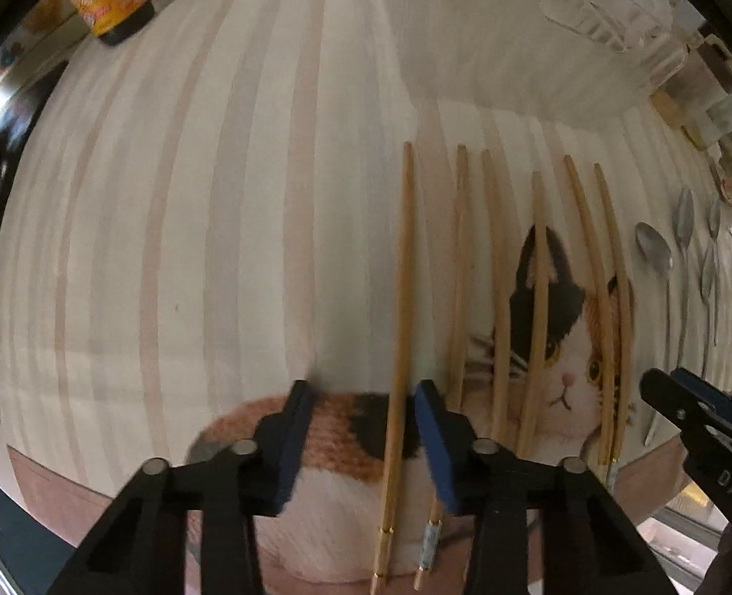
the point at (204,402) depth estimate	12.6 cm.
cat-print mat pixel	(568,368)
